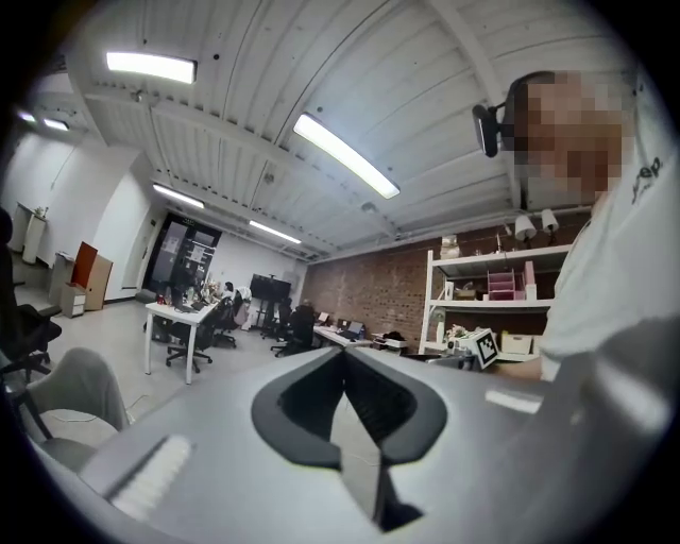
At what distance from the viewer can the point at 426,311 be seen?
1.534 m

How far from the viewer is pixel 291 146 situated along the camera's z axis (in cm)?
161.9

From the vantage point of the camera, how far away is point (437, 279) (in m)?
2.140

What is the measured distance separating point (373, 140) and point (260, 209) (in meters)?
2.791

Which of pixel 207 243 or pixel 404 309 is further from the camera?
pixel 207 243

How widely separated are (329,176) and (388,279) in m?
1.989

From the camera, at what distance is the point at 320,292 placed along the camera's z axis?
4.535 meters

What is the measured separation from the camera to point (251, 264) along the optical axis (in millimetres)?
4194

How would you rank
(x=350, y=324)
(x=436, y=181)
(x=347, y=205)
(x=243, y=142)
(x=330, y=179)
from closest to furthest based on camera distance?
(x=243, y=142) → (x=436, y=181) → (x=330, y=179) → (x=347, y=205) → (x=350, y=324)

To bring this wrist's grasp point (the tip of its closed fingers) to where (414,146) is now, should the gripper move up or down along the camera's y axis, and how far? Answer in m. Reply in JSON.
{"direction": "up", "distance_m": 1.343}

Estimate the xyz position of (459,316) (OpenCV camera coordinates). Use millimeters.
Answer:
(1475, 606, 1751)

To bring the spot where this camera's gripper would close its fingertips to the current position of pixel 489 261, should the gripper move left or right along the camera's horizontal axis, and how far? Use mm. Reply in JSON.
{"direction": "right", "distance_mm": 1398}

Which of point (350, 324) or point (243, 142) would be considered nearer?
point (243, 142)

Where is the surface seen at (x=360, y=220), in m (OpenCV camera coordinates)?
(0.325, -0.938, 3.028)

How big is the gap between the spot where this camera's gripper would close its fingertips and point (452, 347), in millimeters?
325

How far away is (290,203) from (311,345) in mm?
2716

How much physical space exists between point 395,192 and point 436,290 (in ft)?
4.811

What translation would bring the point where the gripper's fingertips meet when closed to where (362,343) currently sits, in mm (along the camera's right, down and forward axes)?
(300, 1169, 2354)

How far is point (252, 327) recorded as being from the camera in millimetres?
4303

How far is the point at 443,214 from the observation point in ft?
7.494

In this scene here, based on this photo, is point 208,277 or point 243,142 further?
point 208,277

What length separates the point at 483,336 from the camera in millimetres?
249

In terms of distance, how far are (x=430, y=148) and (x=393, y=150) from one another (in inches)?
15.74

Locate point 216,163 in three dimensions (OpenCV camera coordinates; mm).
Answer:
(-2029, -1684, 1873)

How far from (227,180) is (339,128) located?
2.231 meters

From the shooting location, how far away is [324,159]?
178.5 cm

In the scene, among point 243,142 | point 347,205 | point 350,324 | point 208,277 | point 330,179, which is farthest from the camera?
point 208,277
